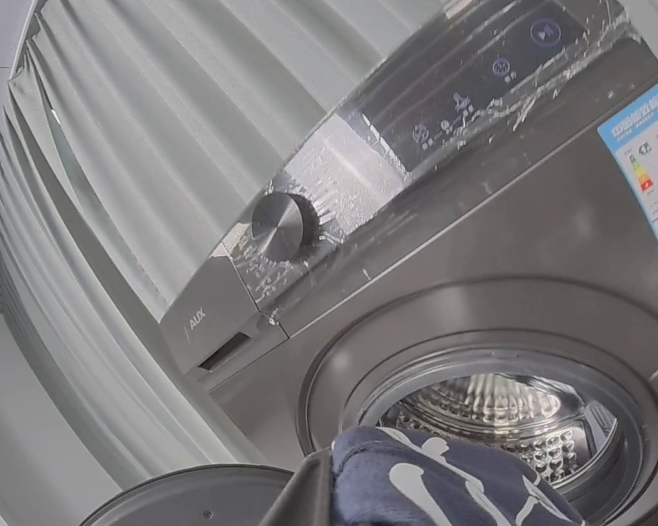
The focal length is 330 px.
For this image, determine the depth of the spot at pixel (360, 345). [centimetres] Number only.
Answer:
30.5
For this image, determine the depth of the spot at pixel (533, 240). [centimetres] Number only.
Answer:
20.4
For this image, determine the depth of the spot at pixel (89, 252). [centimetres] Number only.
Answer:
130.7
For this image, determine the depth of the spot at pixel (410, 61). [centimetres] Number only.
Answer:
20.3
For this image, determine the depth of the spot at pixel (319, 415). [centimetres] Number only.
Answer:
36.4
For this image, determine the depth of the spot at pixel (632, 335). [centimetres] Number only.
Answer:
19.0
